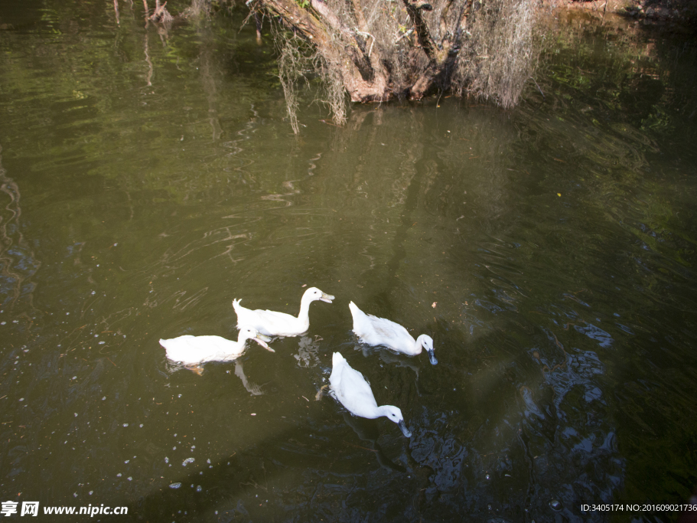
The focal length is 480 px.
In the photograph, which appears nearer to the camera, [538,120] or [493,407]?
[493,407]

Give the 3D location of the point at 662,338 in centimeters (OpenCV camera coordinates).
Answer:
(334, 82, 502)

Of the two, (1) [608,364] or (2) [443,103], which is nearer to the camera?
(1) [608,364]

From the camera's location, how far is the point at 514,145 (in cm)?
947

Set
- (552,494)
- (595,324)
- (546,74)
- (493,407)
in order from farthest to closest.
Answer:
(546,74) → (595,324) → (493,407) → (552,494)

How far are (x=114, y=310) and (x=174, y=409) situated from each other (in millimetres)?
1517

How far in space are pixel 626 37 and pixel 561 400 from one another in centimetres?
2031

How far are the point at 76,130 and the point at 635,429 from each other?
9385 millimetres

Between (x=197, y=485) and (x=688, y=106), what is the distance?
14.2 metres

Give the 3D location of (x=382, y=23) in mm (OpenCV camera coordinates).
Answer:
(734, -5059, 10136)

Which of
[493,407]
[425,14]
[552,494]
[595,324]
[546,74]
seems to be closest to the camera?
[552,494]

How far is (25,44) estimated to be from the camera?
12270mm

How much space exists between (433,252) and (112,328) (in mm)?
3807

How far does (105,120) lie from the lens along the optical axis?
9032 millimetres

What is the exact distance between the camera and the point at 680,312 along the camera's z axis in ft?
17.6

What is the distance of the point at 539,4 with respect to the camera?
10.9 meters

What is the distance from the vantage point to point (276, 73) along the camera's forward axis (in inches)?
486

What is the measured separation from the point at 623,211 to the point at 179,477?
7.07 m

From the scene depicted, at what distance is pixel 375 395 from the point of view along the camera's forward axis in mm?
4351

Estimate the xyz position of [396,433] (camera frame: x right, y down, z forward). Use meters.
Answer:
(0.41, 1.45, 4.03)

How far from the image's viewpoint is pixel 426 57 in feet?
35.8

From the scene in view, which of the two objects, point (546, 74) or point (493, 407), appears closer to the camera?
point (493, 407)

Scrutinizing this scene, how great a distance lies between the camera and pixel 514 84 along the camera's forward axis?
1080 centimetres
